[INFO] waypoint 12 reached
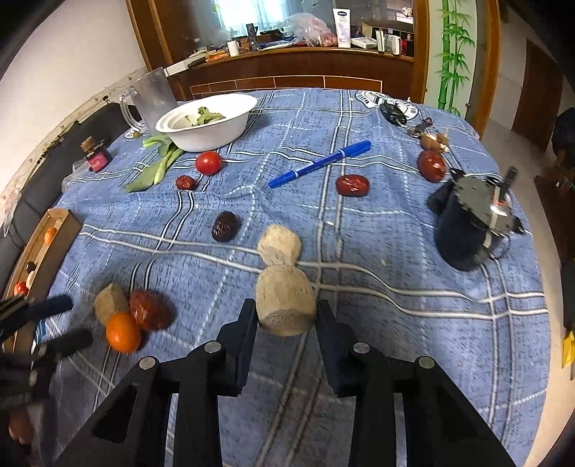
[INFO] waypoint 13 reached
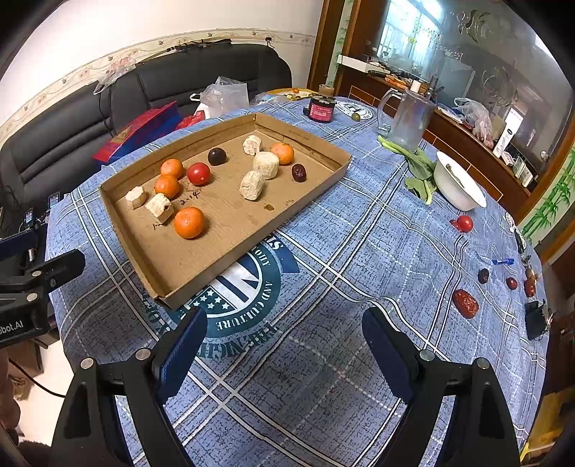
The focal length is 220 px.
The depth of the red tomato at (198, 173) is 24.9 cm.
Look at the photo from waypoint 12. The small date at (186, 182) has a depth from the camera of 22.8 cm.
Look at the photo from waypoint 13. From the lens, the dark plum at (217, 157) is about 28.4 cm away.
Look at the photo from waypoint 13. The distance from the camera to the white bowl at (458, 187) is 29.7 cm.
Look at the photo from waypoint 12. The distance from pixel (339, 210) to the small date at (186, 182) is 17.1 cm.
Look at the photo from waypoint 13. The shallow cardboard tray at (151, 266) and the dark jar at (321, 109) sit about 45.1 cm from each other.
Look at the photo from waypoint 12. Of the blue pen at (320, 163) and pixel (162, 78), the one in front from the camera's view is the blue pen at (320, 163).
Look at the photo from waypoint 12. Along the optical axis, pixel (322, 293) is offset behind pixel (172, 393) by 8.3 cm.
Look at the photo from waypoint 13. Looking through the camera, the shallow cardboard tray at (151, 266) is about 19.7 cm away.
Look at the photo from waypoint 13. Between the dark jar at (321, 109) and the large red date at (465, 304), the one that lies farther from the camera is the dark jar.
